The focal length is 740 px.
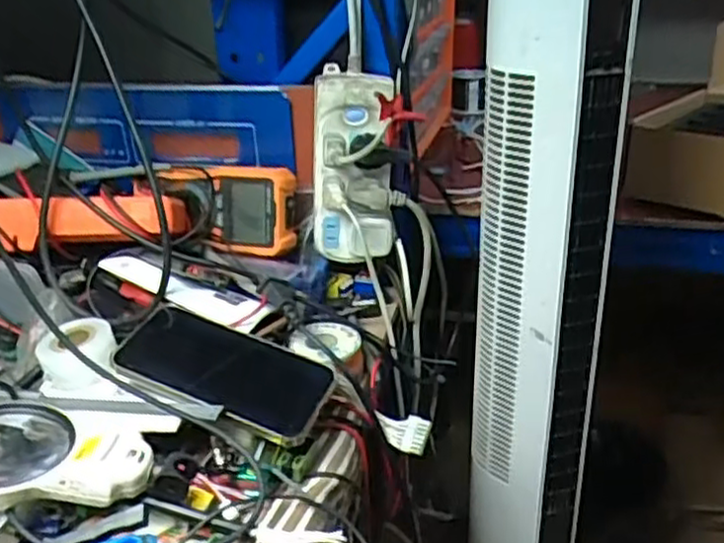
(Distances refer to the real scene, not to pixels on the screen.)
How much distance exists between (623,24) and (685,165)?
0.788 ft

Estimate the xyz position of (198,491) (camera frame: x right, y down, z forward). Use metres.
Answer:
(-0.111, 0.149, 0.505)

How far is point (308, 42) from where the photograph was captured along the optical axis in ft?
2.38

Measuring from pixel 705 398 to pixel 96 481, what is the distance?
1.17 meters

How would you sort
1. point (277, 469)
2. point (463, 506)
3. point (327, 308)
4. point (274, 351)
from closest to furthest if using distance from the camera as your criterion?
point (277, 469) < point (274, 351) < point (327, 308) < point (463, 506)

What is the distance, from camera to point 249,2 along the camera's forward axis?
0.70 metres

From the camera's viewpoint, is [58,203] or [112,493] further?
[58,203]

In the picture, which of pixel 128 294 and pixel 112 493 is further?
pixel 128 294

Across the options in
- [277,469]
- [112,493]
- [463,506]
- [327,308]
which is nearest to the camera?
[112,493]

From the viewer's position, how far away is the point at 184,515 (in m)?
0.48

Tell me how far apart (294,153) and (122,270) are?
0.705 feet

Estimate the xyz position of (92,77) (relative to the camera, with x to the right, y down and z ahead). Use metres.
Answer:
(-0.230, -0.166, 0.634)

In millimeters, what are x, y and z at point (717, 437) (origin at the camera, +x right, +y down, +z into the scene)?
(630, 295, 1321)

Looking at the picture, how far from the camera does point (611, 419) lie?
3.931 feet

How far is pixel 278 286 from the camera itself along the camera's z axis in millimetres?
621

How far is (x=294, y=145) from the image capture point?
728 mm

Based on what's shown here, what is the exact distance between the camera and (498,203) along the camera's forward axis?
1.15 metres

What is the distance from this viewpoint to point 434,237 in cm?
85.4

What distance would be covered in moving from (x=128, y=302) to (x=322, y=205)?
0.19m

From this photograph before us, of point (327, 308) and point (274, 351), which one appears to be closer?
point (274, 351)

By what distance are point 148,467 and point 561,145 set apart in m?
0.89

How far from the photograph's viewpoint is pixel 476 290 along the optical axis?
102.2 cm

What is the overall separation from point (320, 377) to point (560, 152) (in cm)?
78.1
